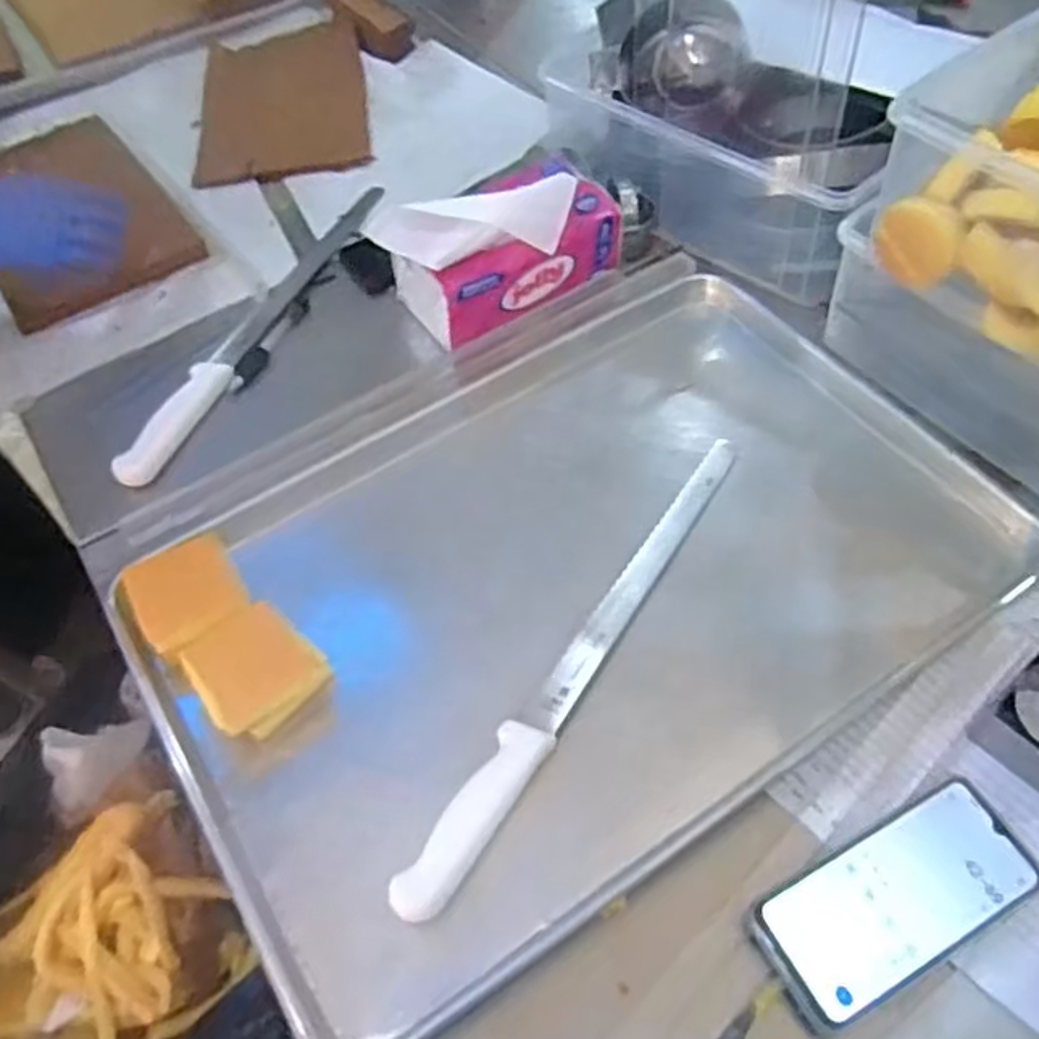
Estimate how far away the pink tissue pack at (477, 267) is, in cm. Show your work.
Opposite edges: (397, 296), (607, 189)
Physical span ≈ 22.1 cm
Apparent span = √((607 − 397)² + (296 − 189)²) = 236 px
Focal length ≈ 910 px
Distance from the camera = focal length × physical span / apparent span = 910 × 22.1 / 236 = 85.2 cm
